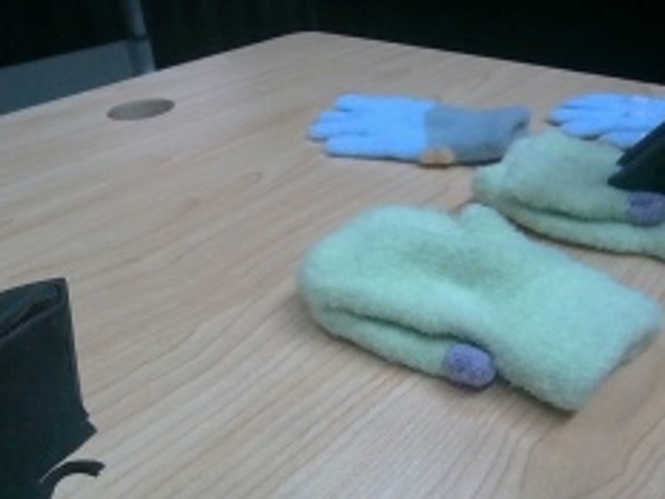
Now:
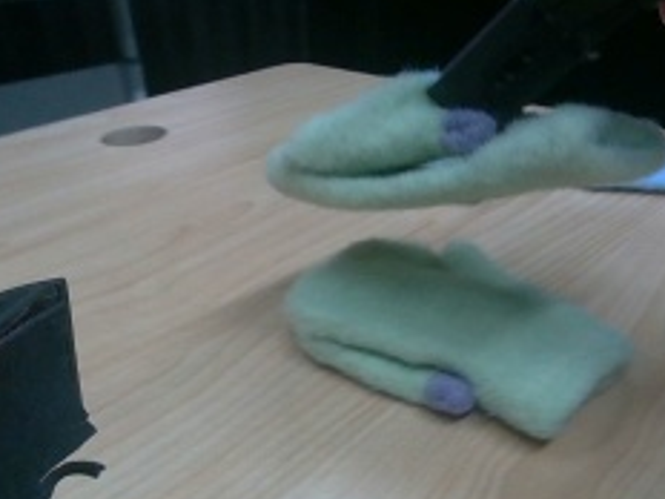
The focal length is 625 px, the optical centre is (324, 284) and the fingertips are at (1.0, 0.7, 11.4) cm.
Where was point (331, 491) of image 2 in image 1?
[346, 467]
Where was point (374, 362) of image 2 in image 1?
[390, 333]
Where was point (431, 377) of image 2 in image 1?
[450, 347]
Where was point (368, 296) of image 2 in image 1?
[383, 265]
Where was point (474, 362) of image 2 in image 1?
[495, 332]
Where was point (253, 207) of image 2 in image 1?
[263, 178]
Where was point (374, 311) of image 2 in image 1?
[389, 280]
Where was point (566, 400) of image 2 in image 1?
[592, 369]
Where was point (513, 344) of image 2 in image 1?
[536, 312]
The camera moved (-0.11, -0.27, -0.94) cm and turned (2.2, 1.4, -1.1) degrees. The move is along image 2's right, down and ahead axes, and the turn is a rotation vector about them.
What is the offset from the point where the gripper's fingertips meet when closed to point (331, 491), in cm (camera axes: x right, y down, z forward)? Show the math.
Same point in image 1: (346, 467)
Lens distortion: small
With the camera's turn undone = (346, 467) rotated by (-2.2, -1.4, 1.1) degrees = (327, 494)
Parallax in x = 327 - 331 = -4 px, too small to triangulate
Depth by eye ≈ 18.2 cm
Right of the camera = (x - centre x) × depth / focal length = (331 - 324) × 18.2 / 625 = 0.2 cm
Down from the camera = (y - centre y) × depth / focal length = (491 - 284) × 18.2 / 625 = 6.0 cm
From the fingertips = (right, down, depth) - fingertips = (0.2, 6.0, 18.2) - (1.0, 0.7, 11.4) = (-0.8, 5.3, 6.8) cm
If I closed now, would that point be between the fingertips? no
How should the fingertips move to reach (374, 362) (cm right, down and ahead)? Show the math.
Same point in image 1: (390, 333)
Lens distortion: small
With the camera's turn undone = (390, 333) rotated by (-2.2, -1.4, 1.1) degrees = (374, 358)
Parallax in y = 358 - 362 = -4 px, too small to triangulate
Depth by eye ≈ 21.9 cm
Right of the camera = (x - centre x) × depth / focal length = (374 - 324) × 21.9 / 625 = 1.8 cm
Down from the camera = (y - centre y) × depth / focal length = (362 - 284) × 21.9 / 625 = 2.7 cm
From the fingertips = (right, down, depth) - fingertips = (1.8, 2.7, 21.9) - (1.0, 0.7, 11.4) = (0.8, 2.0, 10.5) cm
If I closed now, would that point be between the fingertips? no
